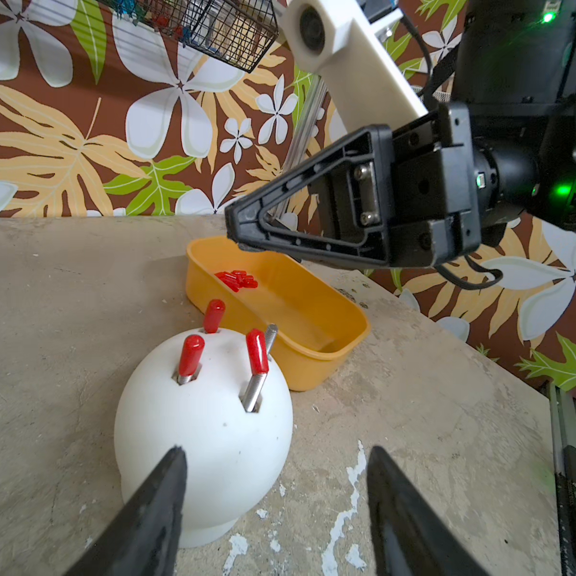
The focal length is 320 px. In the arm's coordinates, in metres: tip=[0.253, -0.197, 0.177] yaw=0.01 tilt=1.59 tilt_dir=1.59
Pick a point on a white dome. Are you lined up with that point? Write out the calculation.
White dome: at (203, 433)
Going straight down, the gripper lands: below the image
Gap right in the image ≈ -0.021 m
Gap up in the image ≈ 0.059 m
Image right, in the arm's axes = (cos(yaw), sin(yaw)) = (cos(0.01), sin(0.01)) = (1.000, 0.010)
Image up, in the arm's axes = (-sin(yaw), cos(yaw)) = (-0.010, 1.000)
Move = gap right × image right + gap up × image up = -0.021 × (1.000, 0.010) + 0.059 × (-0.010, 1.000) = (-0.022, 0.059) m
Target = tip + move = (0.253, -0.197) + (-0.022, 0.059) = (0.231, -0.138) m
Length of the move = √((-0.022)² + 0.059²) = 0.063 m
Lined up (within 0.02 m)? 0.063 ≥ 0.02, so no
